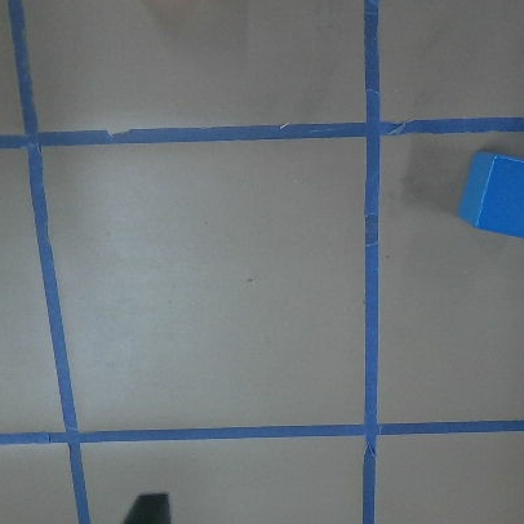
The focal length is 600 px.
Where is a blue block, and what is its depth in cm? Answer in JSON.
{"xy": [510, 198], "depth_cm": 39.4}
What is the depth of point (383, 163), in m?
0.438
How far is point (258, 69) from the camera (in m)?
0.420
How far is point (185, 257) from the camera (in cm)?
45.6
